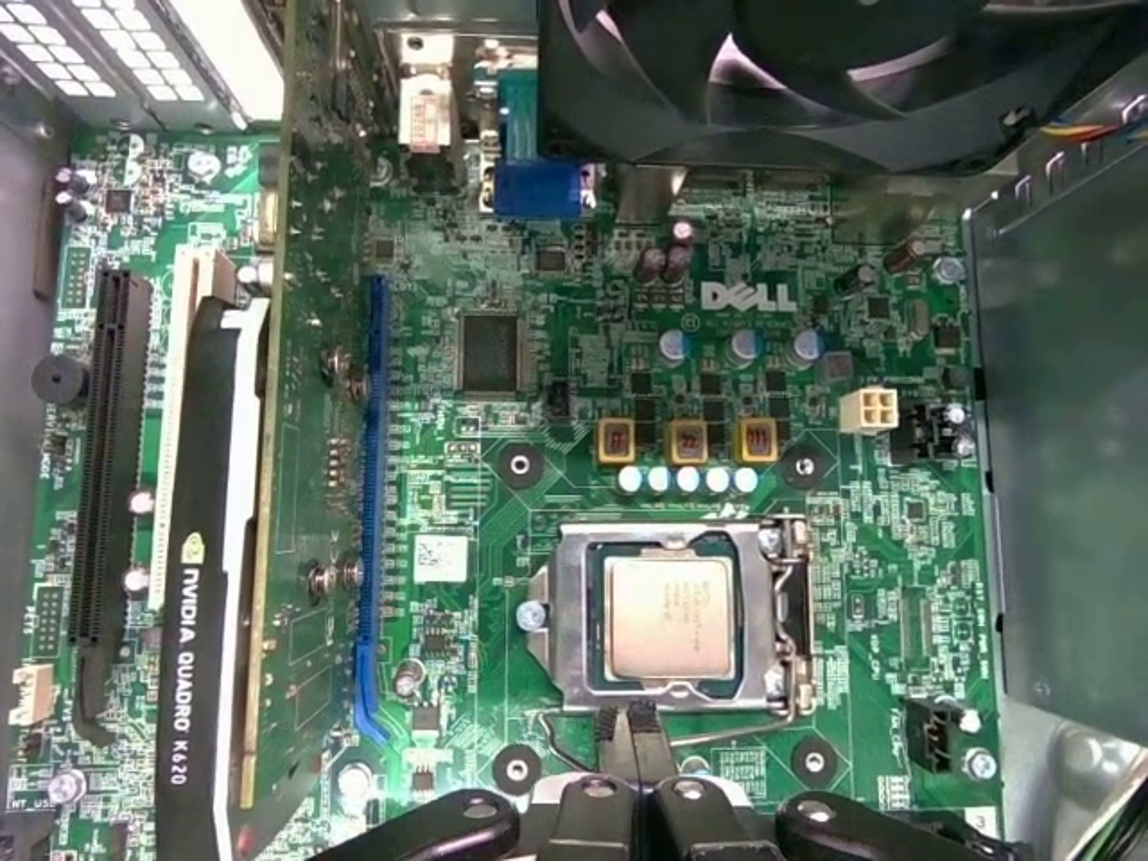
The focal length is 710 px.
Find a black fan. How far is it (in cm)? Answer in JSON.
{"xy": [739, 97], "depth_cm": 13.4}
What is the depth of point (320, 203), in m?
0.13
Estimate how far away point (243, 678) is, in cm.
10.7
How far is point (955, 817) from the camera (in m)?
0.18
